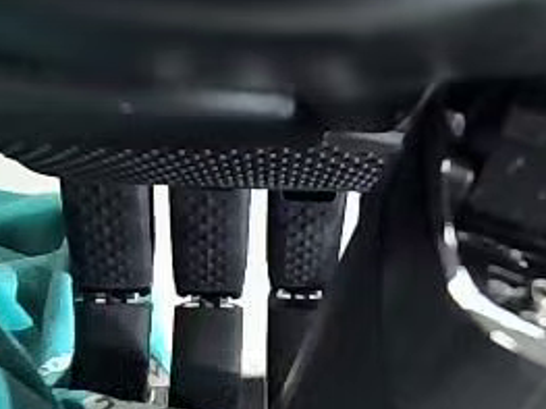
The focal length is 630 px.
Find the depth of point 538,403.
A: 10.8 in
B: 2.6 in
C: 5.3 in
D: 1.3 in
-> B
Okay, how far behind point 167,140 does point 146,345 sit?
A: 2.4 in
B: 4.2 in
-> A
Point 146,345 from point 538,403, distance?
A: 3.9 in
B: 7.8 in
C: 1.9 in
-> A
Guess how far point 258,106 is from the lens.
A: 0.7 in
B: 1.4 in
C: 2.8 in
D: 0.3 in
-> C
How far does point 376,225 lie from the point of view of this shot?
A: 3.0 in
B: 4.5 in
-> A
Checking: how far is point 414,100 from my camera right now?
A: 2.0 in
B: 3.0 in
-> B
Camera distance of point 380,378?
A: 4.5 in
B: 2.9 in
-> B
Find the real distance, not the image one, between point 380,378 and point 376,225.
A: 1.5 in
B: 0.7 in
-> B
